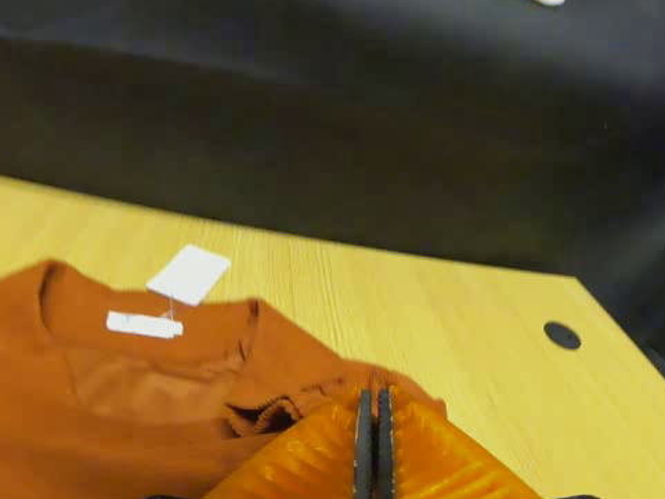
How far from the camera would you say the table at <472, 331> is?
40.7 centimeters
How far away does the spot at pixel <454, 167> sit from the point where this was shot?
42.2 centimeters
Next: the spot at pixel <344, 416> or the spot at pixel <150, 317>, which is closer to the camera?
The spot at pixel <344, 416>
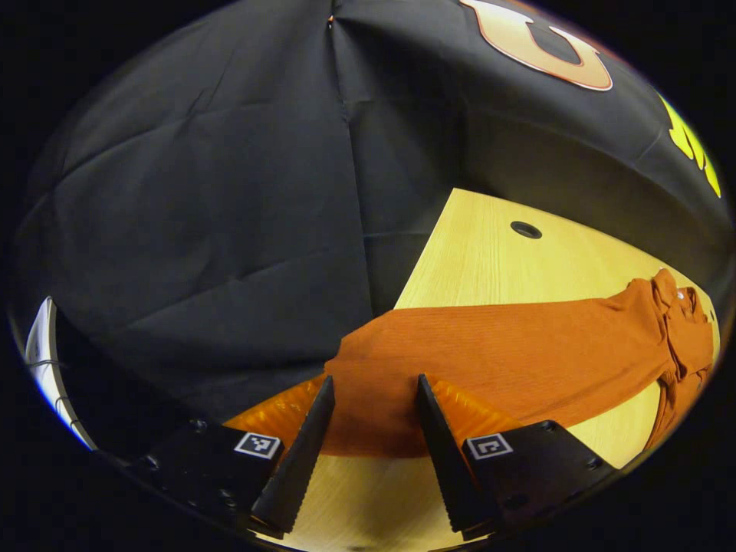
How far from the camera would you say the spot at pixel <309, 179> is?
40.3 centimeters
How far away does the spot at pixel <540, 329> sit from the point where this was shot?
16.8 centimeters
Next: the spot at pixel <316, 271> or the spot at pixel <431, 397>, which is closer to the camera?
The spot at pixel <431, 397>
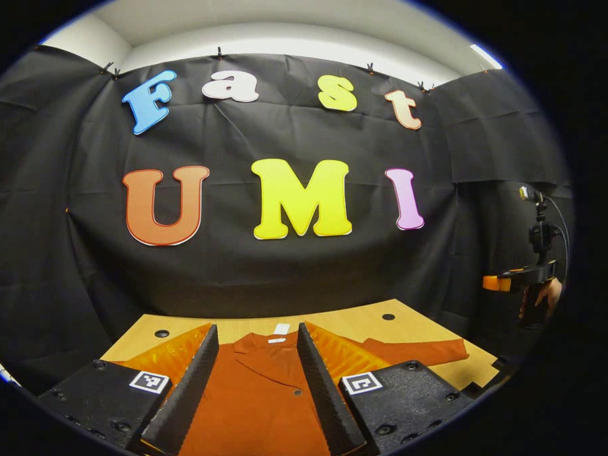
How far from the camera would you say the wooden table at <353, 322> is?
69.7 centimeters
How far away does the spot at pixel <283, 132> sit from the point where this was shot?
71.4 centimeters
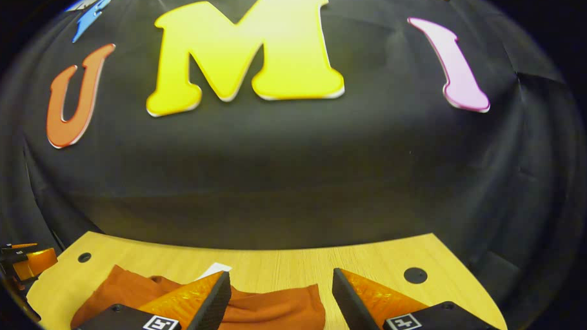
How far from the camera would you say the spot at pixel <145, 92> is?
31.4 centimeters
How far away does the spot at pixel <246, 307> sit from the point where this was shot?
23.4 centimeters
